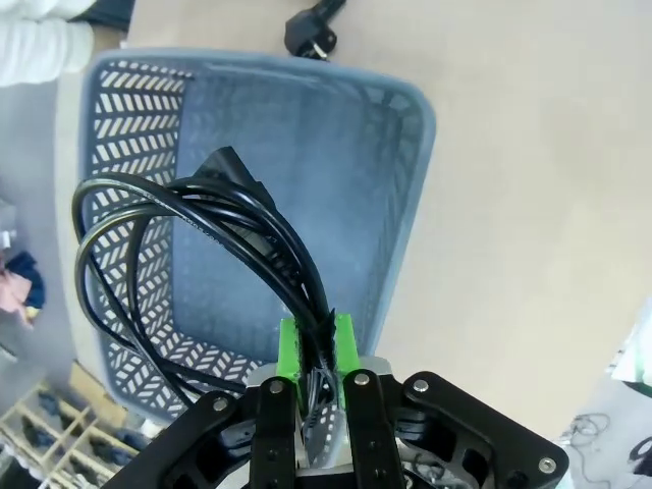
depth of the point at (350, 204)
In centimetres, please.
~31.7cm.

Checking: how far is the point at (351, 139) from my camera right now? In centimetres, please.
~29.6cm.

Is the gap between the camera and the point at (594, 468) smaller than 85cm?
No.

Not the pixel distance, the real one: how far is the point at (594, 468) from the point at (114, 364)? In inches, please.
~95.0in.

